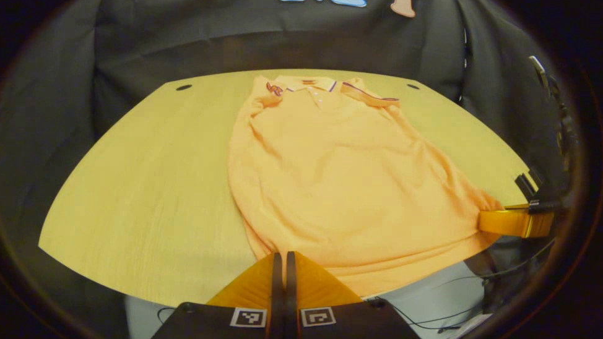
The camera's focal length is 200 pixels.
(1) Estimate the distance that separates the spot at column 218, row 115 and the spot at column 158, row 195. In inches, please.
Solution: They're about 9.3 in apart.
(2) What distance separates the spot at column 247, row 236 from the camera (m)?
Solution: Maybe 0.180 m.
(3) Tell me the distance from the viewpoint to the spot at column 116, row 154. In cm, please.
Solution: 25.4 cm, roughly.
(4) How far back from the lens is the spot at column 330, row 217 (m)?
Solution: Looks like 0.203 m.
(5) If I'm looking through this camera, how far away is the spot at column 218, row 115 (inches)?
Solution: Somewhere near 14.6 in.
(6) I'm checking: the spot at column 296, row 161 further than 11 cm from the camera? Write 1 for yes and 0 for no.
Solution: 1
